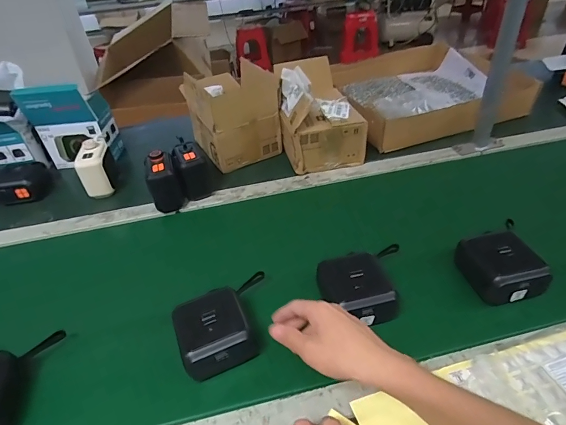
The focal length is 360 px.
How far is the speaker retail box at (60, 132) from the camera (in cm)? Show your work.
Opposite edges: (10, 92), (123, 152)
Real size: about 29.5 cm
Size in pixels = sqrt((123 - 10)^2 + (152 - 92)^2) = 128 px
Depth = focal length * real size / size in pixels = 360 * 29.5 / 128 = 83.0 cm
